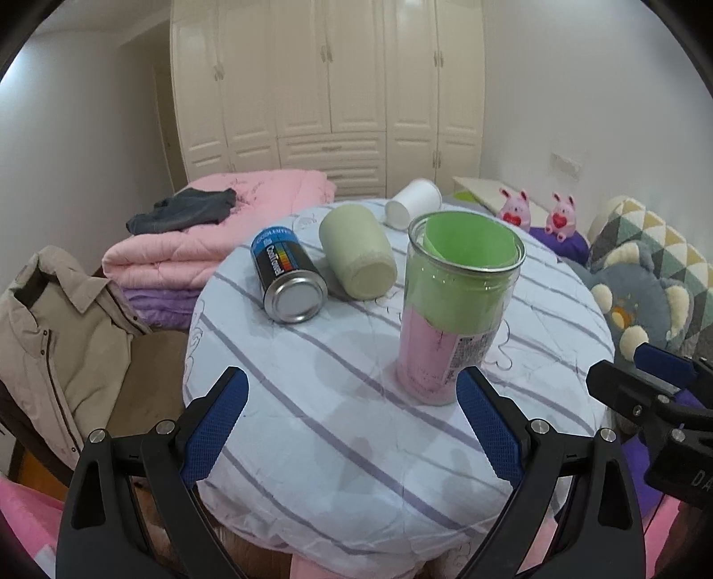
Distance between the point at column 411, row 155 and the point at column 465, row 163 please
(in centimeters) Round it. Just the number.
46
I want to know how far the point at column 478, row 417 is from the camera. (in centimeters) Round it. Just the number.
9
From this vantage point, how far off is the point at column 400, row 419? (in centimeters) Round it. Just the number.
19
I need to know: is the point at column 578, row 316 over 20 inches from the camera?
no
